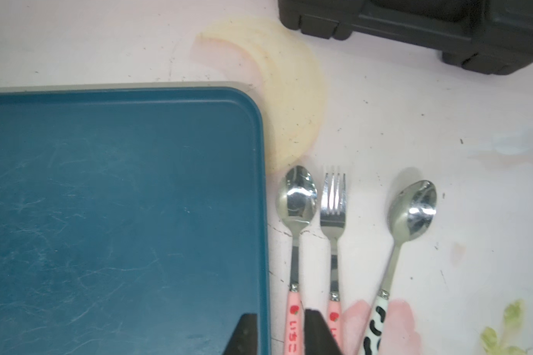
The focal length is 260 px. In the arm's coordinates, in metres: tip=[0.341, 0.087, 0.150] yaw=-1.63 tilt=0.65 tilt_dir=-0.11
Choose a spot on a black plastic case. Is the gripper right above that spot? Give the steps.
Black plastic case: at (488, 7)
Going straight down, the gripper lands at: (272, 273)
Error right in the image ≈ 0.168 m
Error up in the image ≈ 0.197 m
Image right, in the arm's axes = (cos(yaw), sin(yaw)) = (cos(-1.63), sin(-1.63)) = (-0.059, -0.998)
Image up, in the arm's axes = (-sin(yaw), cos(yaw)) = (0.998, -0.059)
Move = error right * image right + error up * image up = 0.168 * (-0.059, -0.998) + 0.197 * (0.998, -0.059) = (0.187, -0.179) m
Goal = tip + move = (0.341, 0.087) + (0.187, -0.179) = (0.528, -0.092) m
Distance to move = sqrt(0.187^2 + (-0.179)^2) = 0.259 m
Lined up (within 0.02 m)? 0.259 >= 0.02, so no
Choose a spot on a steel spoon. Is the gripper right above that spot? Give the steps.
Steel spoon: at (413, 204)
Going straight down, the gripper lands at: (272, 273)
Error right in the image ≈ 0.119 m
Error up in the image ≈ 0.054 m
Image right, in the arm's axes = (cos(yaw), sin(yaw)) = (cos(-1.63), sin(-1.63)) = (-0.059, -0.998)
Image up, in the arm's axes = (-sin(yaw), cos(yaw)) = (0.998, -0.059)
Move = error right * image right + error up * image up = 0.119 * (-0.059, -0.998) + 0.054 * (0.998, -0.059) = (0.047, -0.122) m
Goal = tip + move = (0.341, 0.087) + (0.047, -0.122) = (0.388, -0.035) m
Distance to move = sqrt(0.047^2 + (-0.122)^2) = 0.131 m
Lined up (within 0.02 m)? 0.131 >= 0.02, so no
